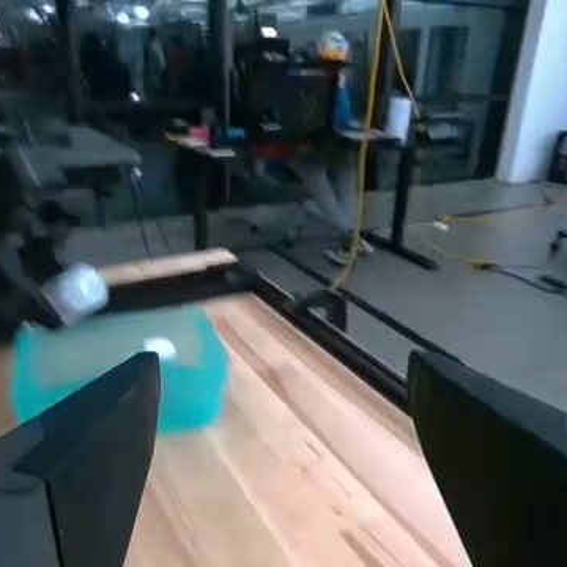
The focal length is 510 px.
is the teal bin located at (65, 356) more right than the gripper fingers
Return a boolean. false
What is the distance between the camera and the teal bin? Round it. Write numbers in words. forty-nine centimetres
